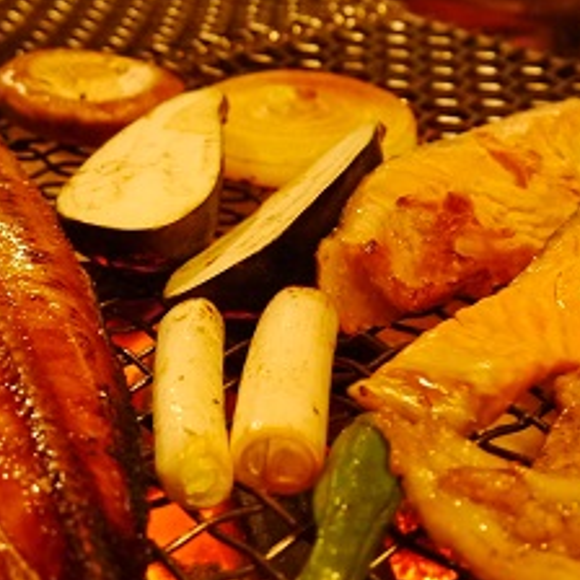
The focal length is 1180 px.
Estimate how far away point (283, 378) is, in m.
0.237
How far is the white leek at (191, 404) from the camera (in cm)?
24.5
